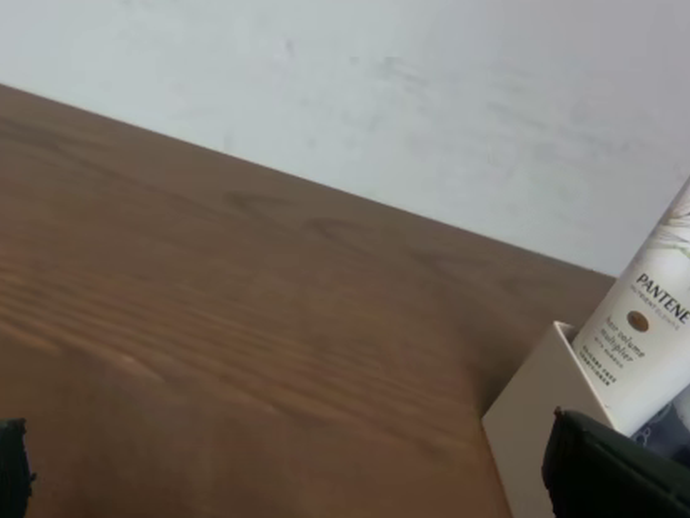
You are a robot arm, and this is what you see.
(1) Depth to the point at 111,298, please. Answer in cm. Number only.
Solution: 34.8
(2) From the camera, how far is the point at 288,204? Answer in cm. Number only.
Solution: 55.5
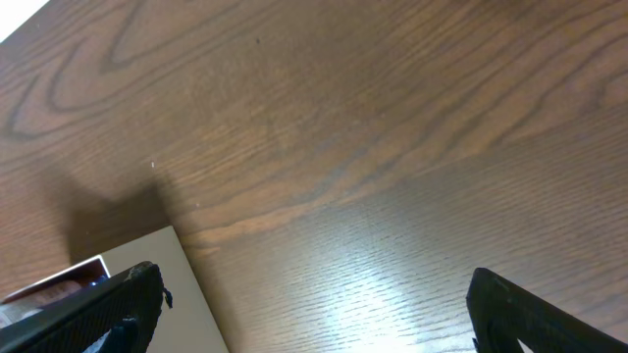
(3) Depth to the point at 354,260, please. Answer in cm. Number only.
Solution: 30.9
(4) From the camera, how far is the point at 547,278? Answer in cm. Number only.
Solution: 26.3
